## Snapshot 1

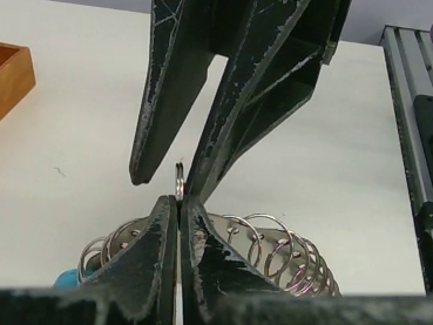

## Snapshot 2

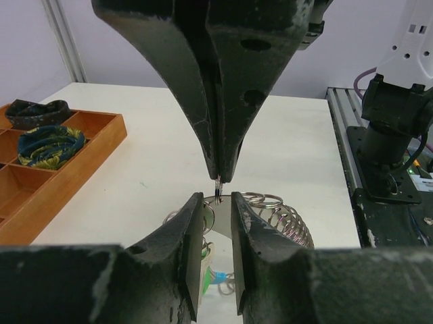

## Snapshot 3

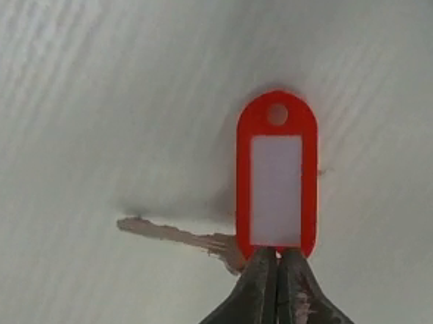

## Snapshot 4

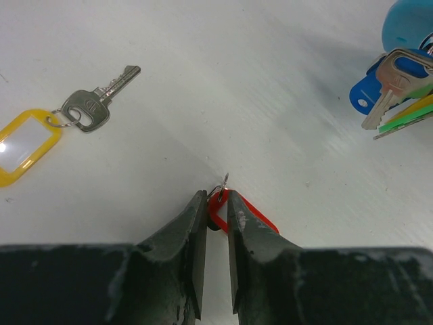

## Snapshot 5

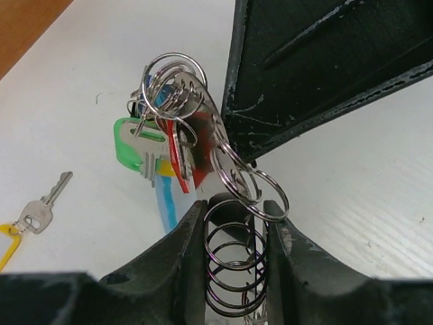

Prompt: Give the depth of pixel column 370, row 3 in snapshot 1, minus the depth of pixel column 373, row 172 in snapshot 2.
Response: 278 millimeters

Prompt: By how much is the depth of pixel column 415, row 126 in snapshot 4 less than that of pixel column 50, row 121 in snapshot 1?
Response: 257 millimeters

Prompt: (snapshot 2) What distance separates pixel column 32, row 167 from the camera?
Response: 369 millimeters

